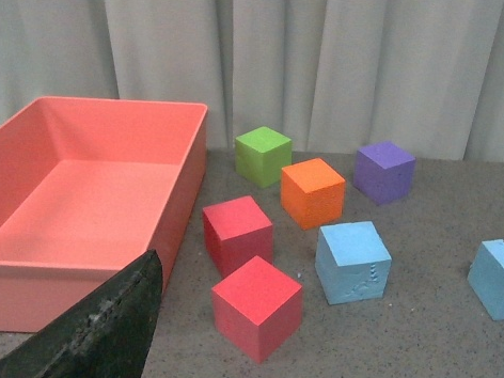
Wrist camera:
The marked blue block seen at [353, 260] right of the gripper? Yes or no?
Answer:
Yes
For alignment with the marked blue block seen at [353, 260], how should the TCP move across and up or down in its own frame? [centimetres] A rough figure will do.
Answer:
Right by 5 centimetres / down by 21 centimetres
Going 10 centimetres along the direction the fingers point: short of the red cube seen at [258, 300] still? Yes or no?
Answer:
Yes
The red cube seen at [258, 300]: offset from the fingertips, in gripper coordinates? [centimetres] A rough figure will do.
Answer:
Left by 4 centimetres / down by 21 centimetres / forward by 20 centimetres
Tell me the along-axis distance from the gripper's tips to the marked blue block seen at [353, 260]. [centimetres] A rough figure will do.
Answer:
Approximately 25 centimetres
